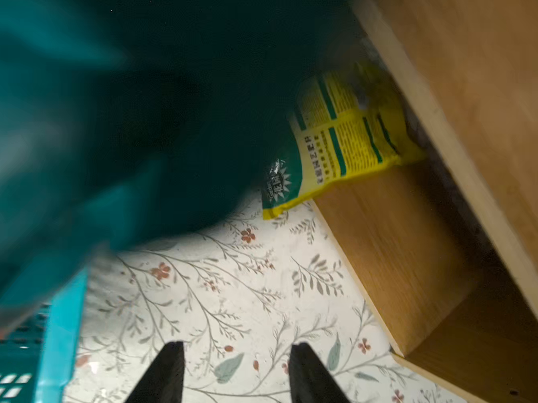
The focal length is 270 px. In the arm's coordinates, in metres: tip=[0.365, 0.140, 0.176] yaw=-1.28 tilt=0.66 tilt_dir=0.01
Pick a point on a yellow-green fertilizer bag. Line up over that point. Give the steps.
Yellow-green fertilizer bag: at (344, 142)
Spot straight below the gripper: (204, 291)
Gap right in the image ≈ 0.124 m
Gap up in the image ≈ 0.133 m
Image right, in the arm's axes = (cos(yaw), sin(yaw)) = (cos(-1.28), sin(-1.28)) = (0.287, -0.958)
Image up, in the arm's axes = (-sin(yaw), cos(yaw)) = (0.958, 0.287)
Move = gap right × image right + gap up × image up = 0.124 × (0.287, -0.958) + 0.133 × (0.958, 0.287) = (0.163, -0.081) m
Goal = tip + move = (0.365, 0.140) + (0.163, -0.081) = (0.528, 0.059) m
Distance to move = √(0.163² + (-0.081)²) = 0.182 m
Lined up before the move (within 0.02 m)? 0.182 ≥ 0.02, so no
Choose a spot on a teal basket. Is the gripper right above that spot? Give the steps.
Teal basket: at (62, 340)
Spot straight below the gripper: (204, 291)
Gap right in the image ≈ -0.084 m
Gap up in the image ≈ -0.010 m
Image right, in the arm's axes = (cos(yaw), sin(yaw)) = (cos(-1.28), sin(-1.28)) = (0.287, -0.958)
Image up, in the arm's axes = (-sin(yaw), cos(yaw)) = (0.958, 0.287)
Move = gap right × image right + gap up × image up = -0.084 × (0.287, -0.958) + (-0.010) × (0.958, 0.287) = (-0.034, 0.078) m
Goal = tip + move = (0.365, 0.140) + (-0.034, 0.078) = (0.331, 0.218) m
Distance to move = √((-0.034)² + 0.078²) = 0.085 m
Lined up (within 0.02 m)? 0.085 ≥ 0.02, so no
